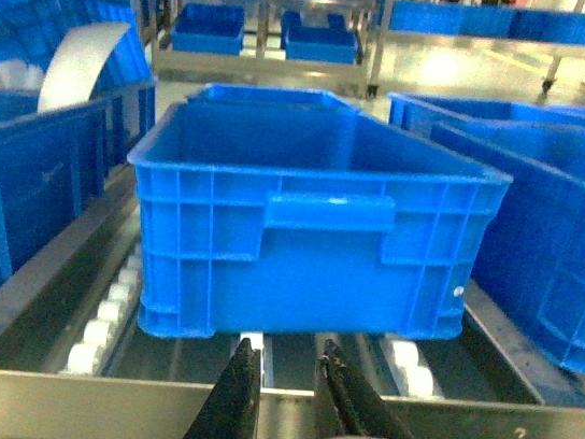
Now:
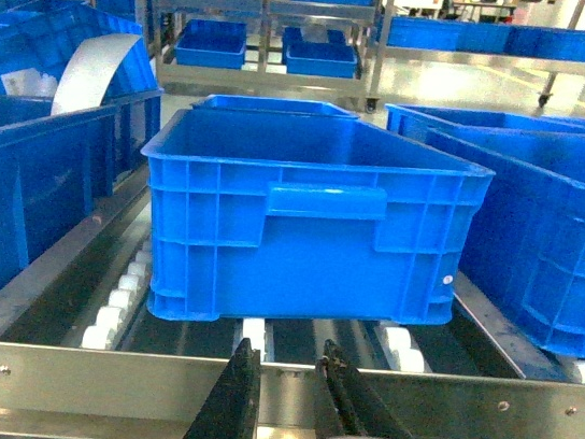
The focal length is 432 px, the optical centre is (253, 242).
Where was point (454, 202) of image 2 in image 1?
[467, 211]
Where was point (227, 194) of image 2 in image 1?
[221, 204]
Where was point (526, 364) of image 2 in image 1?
[544, 386]
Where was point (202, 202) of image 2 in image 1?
[195, 213]
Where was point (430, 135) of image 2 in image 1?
[437, 129]
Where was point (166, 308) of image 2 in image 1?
[157, 324]
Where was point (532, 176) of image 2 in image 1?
[551, 181]
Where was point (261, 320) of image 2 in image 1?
[260, 334]
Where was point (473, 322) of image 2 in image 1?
[485, 336]
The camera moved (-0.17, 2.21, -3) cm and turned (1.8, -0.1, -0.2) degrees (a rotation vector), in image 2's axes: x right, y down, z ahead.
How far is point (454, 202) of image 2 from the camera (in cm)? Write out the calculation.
In image 1: (467, 211)
Lens distortion: small
Corrected for the turn = (467, 211) rotated by (-1.8, 0.1, 0.2) degrees = (468, 225)
Shift in y = 225 - 202 = 23 px
Pixels from centre = 225 - 242 = -17 px
Depth = (focal length · move down - pixels from centre · move ahead) / shift = (432 · 2.21 - (-17) · (-3)) / 23 = (954.72 - 51) / 23 = 903.72 / 23 = 39.3 cm
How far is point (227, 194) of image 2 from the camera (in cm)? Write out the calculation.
In image 1: (221, 204)
Lens distortion: small
Corrected for the turn = (221, 204) rotated by (-1.8, 0.1, 0.2) degrees = (222, 218)
Shift in y = 218 - 194 = 24 px
Pixels from centre = 218 - 242 = -24 px
Depth = (focal length · move down - pixels from centre · move ahead) / shift = (432 · 2.21 - (-24) · (-3)) / 24 = (954.72 - 72) / 24 = 882.72 / 24 = 36.8 cm
